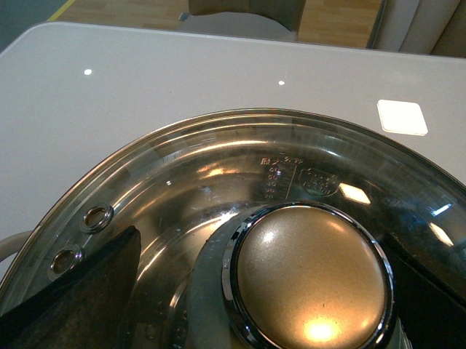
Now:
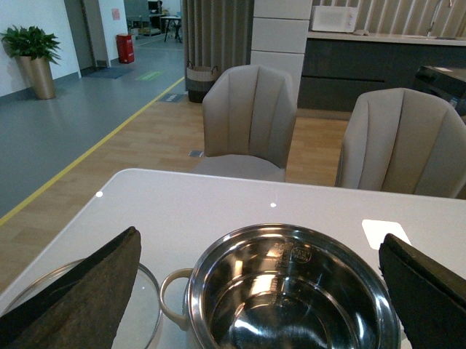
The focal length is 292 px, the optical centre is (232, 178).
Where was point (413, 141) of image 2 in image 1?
out of view
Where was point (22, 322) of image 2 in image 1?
on the gripper
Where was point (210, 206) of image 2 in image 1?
[170, 83]
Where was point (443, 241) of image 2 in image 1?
out of view
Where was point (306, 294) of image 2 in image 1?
hidden
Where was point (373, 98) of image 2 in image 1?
out of view
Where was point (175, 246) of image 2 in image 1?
[104, 152]
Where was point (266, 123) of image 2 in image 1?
out of view
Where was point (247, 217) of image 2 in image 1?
[228, 100]
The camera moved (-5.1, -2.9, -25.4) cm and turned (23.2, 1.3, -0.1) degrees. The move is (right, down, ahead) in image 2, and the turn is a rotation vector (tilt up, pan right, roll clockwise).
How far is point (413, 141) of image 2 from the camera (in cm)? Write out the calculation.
In image 1: out of view, so can't triangulate
Estimated depth ≈ 110.8 cm
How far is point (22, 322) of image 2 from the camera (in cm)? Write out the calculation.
In image 1: it moves with the camera, so can't triangulate
Estimated depth ≈ 5.9 cm
